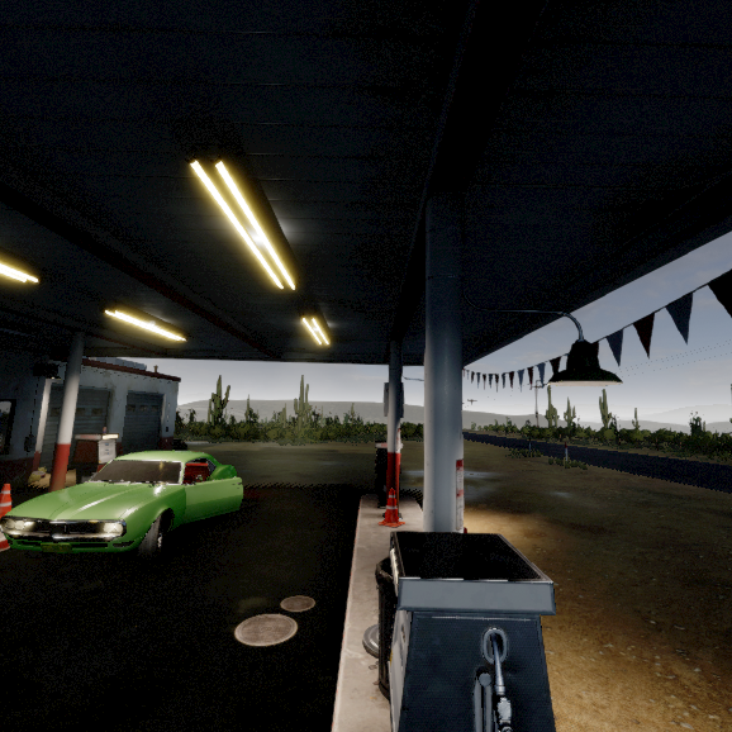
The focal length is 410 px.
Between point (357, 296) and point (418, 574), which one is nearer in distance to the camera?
point (418, 574)

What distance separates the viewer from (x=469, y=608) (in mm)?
1685

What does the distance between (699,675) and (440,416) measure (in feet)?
12.2

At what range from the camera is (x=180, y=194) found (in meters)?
3.62

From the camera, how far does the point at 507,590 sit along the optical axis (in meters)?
1.69

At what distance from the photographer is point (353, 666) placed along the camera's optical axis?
12.0ft

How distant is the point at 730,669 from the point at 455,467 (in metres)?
3.73

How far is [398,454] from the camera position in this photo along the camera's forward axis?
29.7 feet

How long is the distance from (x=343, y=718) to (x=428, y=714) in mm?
1894

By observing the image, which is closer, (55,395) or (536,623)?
(536,623)

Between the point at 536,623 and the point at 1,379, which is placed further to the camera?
the point at 1,379

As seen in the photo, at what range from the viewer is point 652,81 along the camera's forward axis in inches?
87.1

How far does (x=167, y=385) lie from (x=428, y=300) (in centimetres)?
2312

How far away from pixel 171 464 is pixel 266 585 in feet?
11.4

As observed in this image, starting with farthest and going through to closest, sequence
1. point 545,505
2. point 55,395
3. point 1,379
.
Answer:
point 55,395 > point 1,379 > point 545,505

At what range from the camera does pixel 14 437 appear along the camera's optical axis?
12.3m

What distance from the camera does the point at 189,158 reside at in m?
2.74

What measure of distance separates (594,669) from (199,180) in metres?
5.82

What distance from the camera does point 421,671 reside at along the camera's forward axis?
1.66 m

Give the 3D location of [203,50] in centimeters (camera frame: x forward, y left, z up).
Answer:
(213, 87, 170)

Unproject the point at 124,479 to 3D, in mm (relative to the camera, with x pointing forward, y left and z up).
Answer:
(7683, 4474, -2088)

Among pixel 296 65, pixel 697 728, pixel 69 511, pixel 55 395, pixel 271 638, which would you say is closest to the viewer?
pixel 296 65

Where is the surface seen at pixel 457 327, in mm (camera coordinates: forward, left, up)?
(2969, -679, 290)
